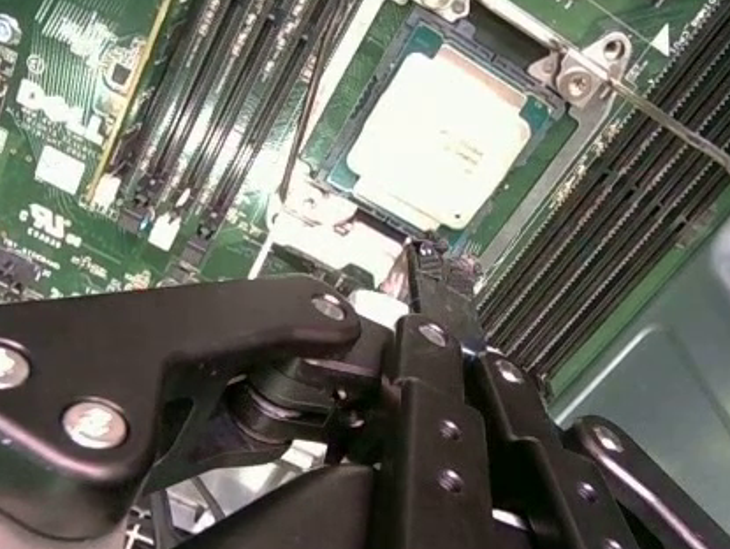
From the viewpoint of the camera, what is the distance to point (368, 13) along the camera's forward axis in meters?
0.192

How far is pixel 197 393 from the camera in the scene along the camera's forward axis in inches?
3.80

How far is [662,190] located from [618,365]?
0.061 metres

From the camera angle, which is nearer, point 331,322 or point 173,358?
point 173,358

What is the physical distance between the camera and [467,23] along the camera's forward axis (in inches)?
7.46

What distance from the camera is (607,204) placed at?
0.211 meters

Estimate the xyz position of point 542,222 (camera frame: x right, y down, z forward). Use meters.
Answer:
(0.056, -0.016, 0.219)

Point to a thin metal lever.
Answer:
(678, 131)

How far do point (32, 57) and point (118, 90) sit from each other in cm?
2.5

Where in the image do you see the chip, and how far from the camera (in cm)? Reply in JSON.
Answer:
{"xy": [440, 138], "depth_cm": 20.0}

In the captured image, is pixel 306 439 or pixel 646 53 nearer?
pixel 306 439

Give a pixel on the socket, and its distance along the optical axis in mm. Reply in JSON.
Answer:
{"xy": [384, 74], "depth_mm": 196}

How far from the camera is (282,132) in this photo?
0.209m

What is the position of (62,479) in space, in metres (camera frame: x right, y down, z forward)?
(-0.028, 0.019, 0.065)

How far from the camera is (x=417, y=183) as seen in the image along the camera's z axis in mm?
207

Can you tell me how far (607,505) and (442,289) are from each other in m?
0.069

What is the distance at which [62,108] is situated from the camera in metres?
0.210

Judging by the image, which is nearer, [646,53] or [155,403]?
[155,403]

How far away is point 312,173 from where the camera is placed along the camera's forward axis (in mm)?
212
